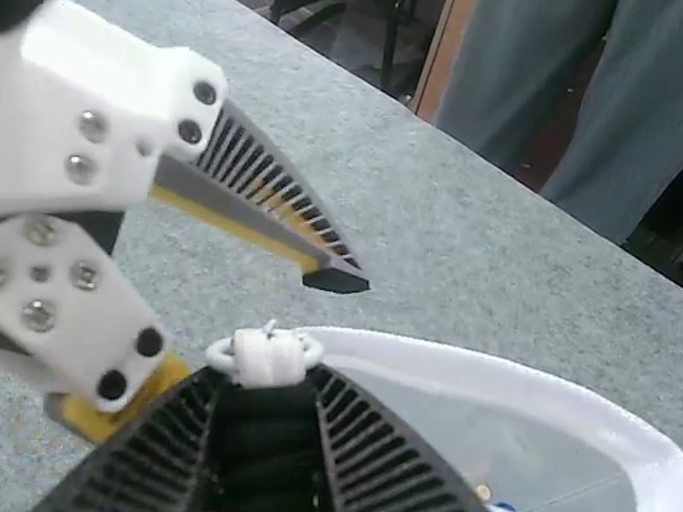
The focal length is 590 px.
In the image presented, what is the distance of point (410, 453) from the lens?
3.84 inches

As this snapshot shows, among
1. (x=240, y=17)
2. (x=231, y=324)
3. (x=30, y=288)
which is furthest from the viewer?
(x=240, y=17)

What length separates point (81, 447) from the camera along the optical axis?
336mm

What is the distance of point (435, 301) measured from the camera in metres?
0.47

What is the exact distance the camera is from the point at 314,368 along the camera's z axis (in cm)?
12.5

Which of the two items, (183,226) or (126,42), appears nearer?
(126,42)

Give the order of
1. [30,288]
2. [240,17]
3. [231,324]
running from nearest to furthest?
[30,288] < [231,324] < [240,17]

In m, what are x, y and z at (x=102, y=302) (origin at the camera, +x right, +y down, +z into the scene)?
(-0.046, 0.009, 0.113)

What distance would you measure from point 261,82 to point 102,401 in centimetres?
56.0

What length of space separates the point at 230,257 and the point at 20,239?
0.34 metres

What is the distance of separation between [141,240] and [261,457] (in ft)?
1.19

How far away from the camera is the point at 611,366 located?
1.491ft

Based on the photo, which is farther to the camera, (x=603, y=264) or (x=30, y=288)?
(x=603, y=264)

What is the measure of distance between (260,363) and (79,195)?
47mm

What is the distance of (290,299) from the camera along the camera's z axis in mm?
432

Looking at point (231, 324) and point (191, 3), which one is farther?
point (191, 3)

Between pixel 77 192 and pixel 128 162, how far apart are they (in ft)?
0.04

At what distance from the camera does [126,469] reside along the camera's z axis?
0.09 meters

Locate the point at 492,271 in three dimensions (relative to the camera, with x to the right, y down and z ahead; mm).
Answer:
(124, 13, 497)

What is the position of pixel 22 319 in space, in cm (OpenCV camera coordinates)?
(-5.6, 1.1, 10.2)

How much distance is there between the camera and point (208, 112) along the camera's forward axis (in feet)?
0.45

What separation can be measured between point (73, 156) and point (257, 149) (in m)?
0.05

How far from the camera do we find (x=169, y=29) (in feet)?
2.21
